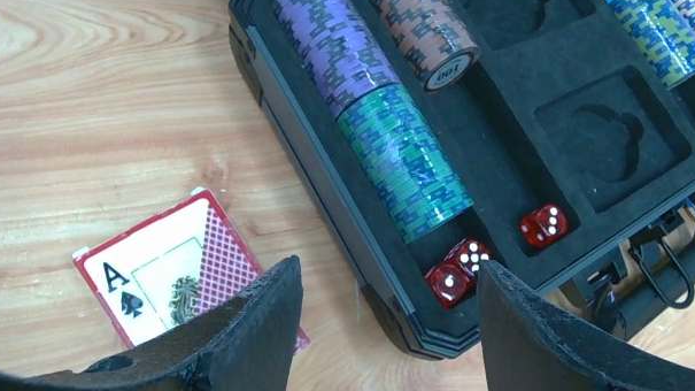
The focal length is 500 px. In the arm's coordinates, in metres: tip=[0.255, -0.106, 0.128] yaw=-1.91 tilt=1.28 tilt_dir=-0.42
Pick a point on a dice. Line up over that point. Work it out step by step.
Dice: pixel (545, 223)
Spot straight below the gripper: (328, 327)
Error right in the image ≈ 0.103 m
Error up in the image ≈ 0.051 m
Image right, in the arm's axes = (cos(yaw), sin(yaw)) = (cos(-1.91), sin(-1.91)) = (-0.333, -0.943)
Image up, in the arm's axes = (-sin(yaw), cos(yaw)) = (0.943, -0.333)
Move = error right × image right + error up × image up = 0.103 × (-0.333, -0.943) + 0.051 × (0.943, -0.333) = (0.014, -0.114) m
Goal = tip + move = (0.255, -0.106) + (0.014, -0.114) = (0.269, -0.220) m
Length of the move = √(0.014² + (-0.114)²) = 0.115 m
Lined up before moving (within 0.02 m)? 0.115 ≥ 0.02, so no
